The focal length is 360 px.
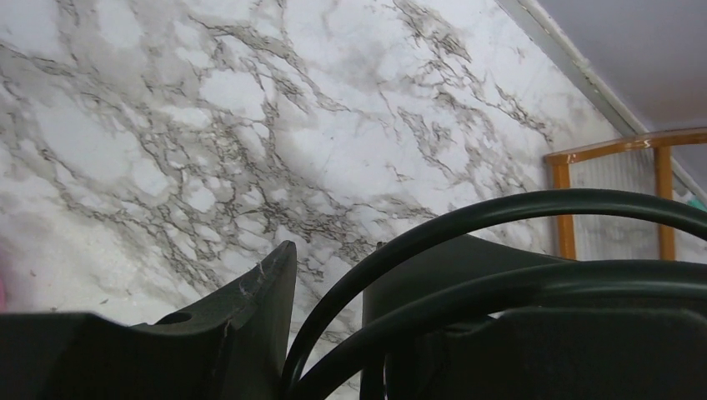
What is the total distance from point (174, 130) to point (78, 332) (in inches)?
12.36

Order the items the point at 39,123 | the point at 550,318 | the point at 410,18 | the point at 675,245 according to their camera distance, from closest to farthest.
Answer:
the point at 550,318 → the point at 39,123 → the point at 410,18 → the point at 675,245

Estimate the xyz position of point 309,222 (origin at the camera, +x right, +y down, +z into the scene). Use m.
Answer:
(-0.046, 0.018, 0.351)

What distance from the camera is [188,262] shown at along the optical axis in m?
0.322

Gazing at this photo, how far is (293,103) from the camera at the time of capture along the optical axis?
33.6 cm

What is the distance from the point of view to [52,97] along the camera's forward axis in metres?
0.281

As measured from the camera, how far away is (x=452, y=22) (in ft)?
1.239

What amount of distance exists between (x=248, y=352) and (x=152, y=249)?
28.4cm

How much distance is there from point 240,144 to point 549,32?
37.2cm

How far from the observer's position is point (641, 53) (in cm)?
39.2

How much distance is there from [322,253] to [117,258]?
0.178 meters

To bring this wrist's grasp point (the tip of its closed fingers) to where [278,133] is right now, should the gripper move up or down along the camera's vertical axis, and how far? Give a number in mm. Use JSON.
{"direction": "up", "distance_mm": 84}

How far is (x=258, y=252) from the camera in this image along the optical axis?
1.112 ft

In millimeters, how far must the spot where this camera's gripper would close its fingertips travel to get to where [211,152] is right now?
219

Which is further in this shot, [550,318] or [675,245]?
[675,245]

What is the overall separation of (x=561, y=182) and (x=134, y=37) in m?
0.448

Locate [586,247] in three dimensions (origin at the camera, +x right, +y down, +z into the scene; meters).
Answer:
(0.294, 0.056, 0.459)

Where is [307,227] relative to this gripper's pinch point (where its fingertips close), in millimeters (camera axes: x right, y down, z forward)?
(-41, 3, 202)

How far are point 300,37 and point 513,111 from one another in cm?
24.8

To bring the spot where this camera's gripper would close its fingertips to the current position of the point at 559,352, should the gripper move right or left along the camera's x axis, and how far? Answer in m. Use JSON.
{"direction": "right", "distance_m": 0.026}

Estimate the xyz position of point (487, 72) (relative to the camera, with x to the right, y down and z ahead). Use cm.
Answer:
(14.4, -14.5, 39.5)

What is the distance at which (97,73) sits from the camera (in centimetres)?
28.8

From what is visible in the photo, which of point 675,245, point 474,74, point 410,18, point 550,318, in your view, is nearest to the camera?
point 550,318

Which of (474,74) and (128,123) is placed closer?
(128,123)

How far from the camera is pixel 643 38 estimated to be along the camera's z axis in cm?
37.6

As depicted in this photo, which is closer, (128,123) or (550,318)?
(550,318)

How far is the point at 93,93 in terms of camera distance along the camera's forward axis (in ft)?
0.948
